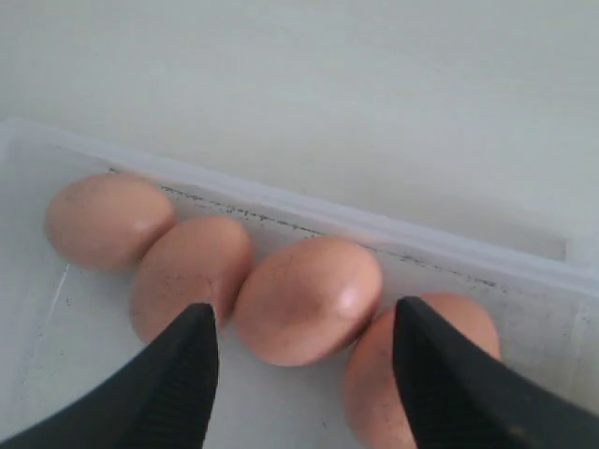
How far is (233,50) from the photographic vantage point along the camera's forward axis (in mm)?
240

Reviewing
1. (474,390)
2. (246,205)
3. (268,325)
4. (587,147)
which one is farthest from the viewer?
(246,205)

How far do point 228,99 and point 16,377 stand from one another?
177mm

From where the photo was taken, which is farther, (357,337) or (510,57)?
(510,57)

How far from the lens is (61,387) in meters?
0.227

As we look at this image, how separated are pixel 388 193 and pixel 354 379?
8.4cm

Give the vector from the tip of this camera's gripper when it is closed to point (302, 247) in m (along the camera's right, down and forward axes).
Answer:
(0.000, -0.019, 0.045)

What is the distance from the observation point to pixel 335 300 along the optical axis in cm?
15.2

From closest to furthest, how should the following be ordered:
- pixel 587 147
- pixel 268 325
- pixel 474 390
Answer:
1. pixel 474 390
2. pixel 268 325
3. pixel 587 147

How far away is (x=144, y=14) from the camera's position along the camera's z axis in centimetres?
26.1

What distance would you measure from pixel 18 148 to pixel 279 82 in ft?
0.515

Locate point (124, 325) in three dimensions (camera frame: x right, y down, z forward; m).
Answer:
(-0.084, 0.058, 0.225)

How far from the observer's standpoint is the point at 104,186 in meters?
0.190

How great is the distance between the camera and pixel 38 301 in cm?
24.0

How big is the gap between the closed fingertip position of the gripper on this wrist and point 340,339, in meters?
0.038

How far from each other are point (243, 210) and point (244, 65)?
76mm

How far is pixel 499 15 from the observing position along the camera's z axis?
0.205 metres

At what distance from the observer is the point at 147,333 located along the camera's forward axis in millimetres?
172

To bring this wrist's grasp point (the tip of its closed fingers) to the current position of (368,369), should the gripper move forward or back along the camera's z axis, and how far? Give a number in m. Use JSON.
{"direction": "forward", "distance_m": 0.026}

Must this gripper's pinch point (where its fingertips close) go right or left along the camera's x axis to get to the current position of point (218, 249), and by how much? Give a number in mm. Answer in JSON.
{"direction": "left", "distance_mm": 31}

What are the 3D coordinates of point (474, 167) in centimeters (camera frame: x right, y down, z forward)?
(7.4, -1.6, 19.5)

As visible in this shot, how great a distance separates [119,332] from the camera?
0.737 feet

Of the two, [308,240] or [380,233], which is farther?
[380,233]

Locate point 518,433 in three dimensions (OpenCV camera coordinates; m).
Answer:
(0.029, 0.030, 0.062)

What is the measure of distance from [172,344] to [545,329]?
14.7cm

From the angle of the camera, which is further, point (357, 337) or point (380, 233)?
point (380, 233)

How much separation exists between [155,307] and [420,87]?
0.479 feet
